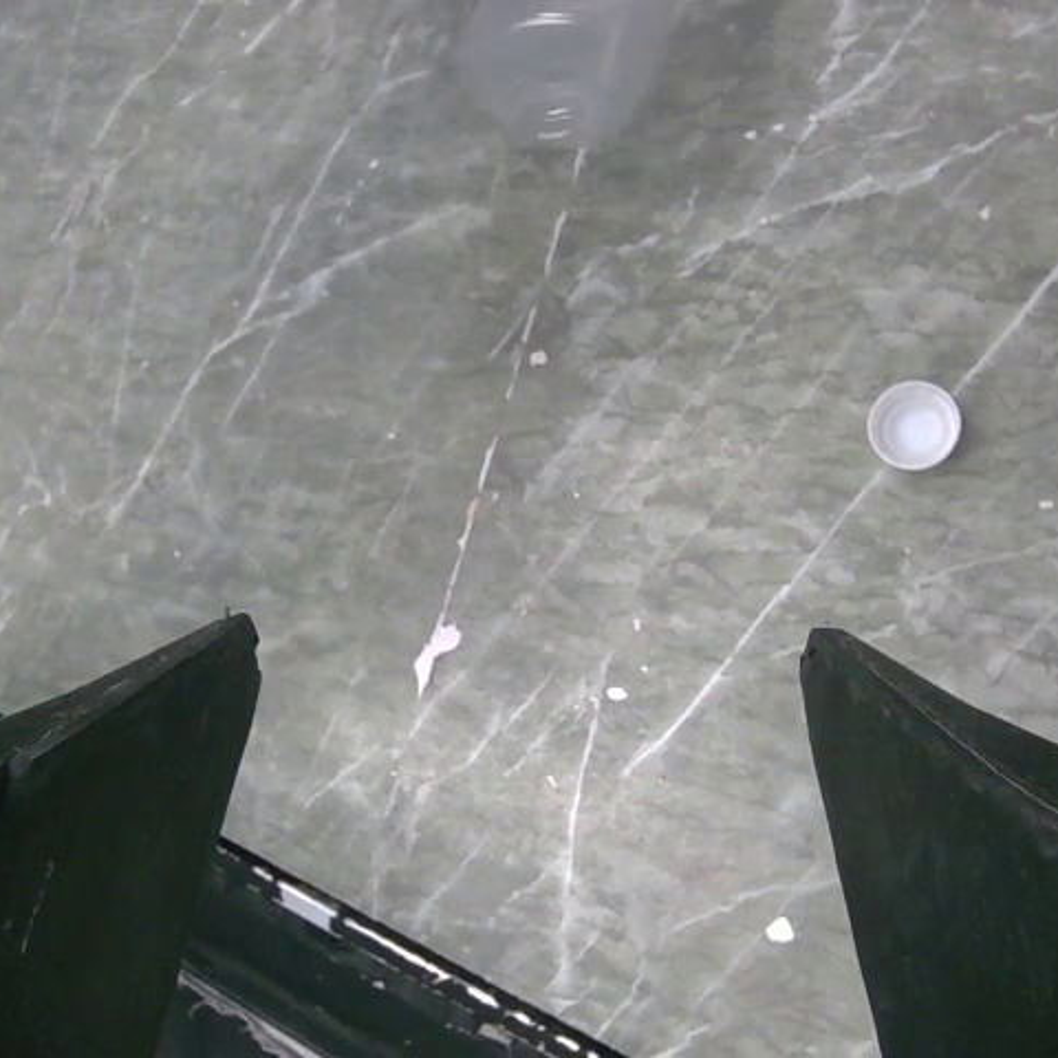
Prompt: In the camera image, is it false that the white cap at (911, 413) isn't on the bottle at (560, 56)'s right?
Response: yes

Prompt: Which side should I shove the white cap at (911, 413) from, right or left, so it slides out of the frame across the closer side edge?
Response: left

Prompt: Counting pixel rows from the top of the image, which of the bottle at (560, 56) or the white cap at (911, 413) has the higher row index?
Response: the white cap

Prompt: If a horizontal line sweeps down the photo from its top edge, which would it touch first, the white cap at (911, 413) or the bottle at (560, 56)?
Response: the bottle

